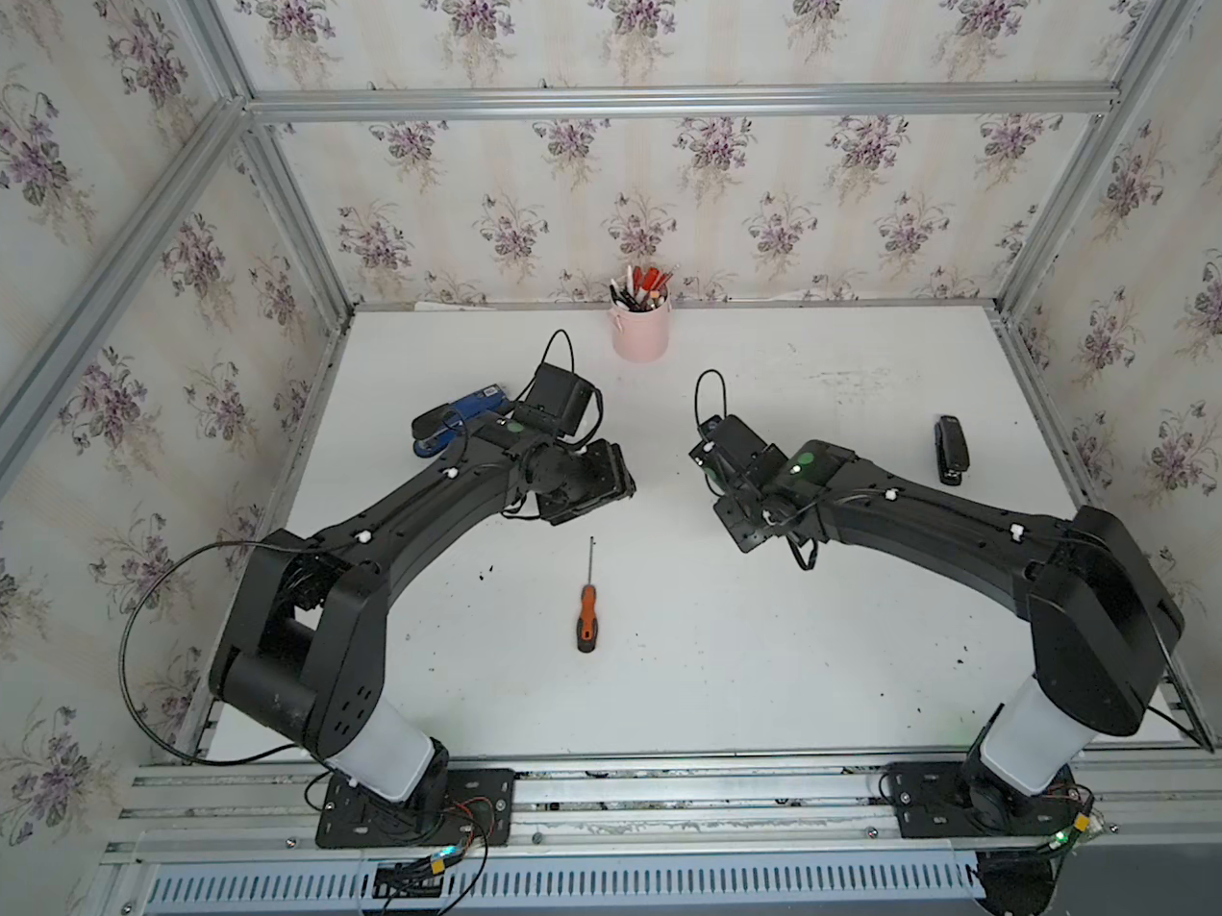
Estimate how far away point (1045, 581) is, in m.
0.46
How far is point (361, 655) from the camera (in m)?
0.45
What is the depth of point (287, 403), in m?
1.11
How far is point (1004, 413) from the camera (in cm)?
109.8
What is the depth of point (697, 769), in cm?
78.6
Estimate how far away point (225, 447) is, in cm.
95.9
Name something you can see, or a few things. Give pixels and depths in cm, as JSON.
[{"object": "orange handled screwdriver", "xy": [587, 626], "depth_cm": 85.2}, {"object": "aluminium front rail frame", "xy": [1166, 810], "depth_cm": 76.0}, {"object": "white ventilation grille strip", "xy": [849, 882], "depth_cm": 71.3}, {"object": "red and black pens", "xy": [642, 290], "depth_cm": 111.0}, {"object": "small black remote device", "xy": [951, 441], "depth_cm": 101.1}, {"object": "pink pen cup", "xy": [638, 336], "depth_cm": 114.0}]
